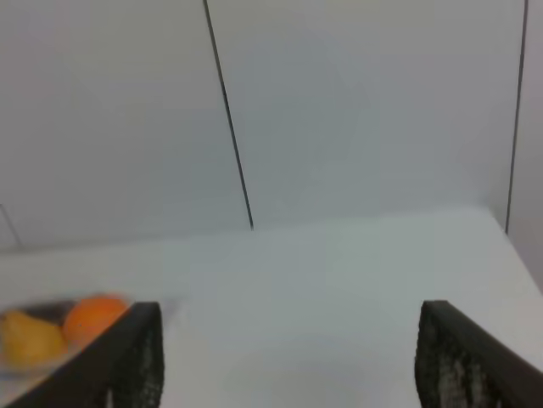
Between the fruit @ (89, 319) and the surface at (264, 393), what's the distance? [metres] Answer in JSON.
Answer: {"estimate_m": 0.219}
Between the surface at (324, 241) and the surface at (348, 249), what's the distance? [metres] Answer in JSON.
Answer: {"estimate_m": 0.039}
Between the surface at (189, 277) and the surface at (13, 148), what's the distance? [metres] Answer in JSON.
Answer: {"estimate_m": 0.310}
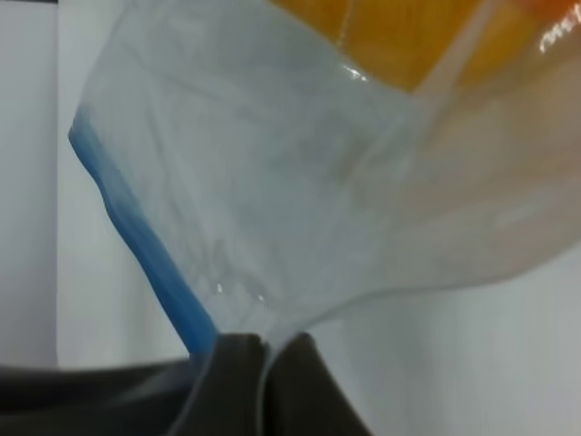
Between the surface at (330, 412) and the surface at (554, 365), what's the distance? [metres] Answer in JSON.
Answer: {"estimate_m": 0.174}
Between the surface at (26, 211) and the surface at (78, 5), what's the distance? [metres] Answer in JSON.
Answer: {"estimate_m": 0.205}
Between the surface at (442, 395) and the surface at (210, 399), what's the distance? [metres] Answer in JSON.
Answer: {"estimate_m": 0.209}
